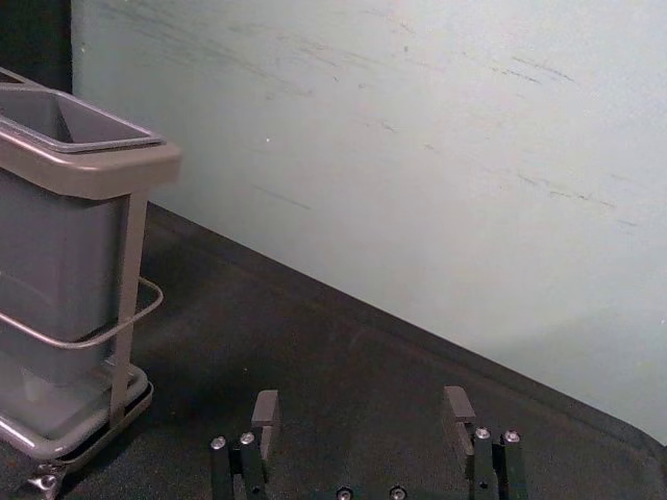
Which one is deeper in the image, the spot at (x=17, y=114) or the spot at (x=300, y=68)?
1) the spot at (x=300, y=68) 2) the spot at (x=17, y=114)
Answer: 1
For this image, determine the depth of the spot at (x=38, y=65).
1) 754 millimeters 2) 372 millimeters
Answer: 1
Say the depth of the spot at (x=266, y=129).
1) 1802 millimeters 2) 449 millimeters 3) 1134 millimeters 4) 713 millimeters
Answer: 4
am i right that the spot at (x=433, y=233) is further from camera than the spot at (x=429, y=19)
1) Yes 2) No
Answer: 1
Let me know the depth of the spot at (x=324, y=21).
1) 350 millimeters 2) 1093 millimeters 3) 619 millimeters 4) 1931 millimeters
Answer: 3
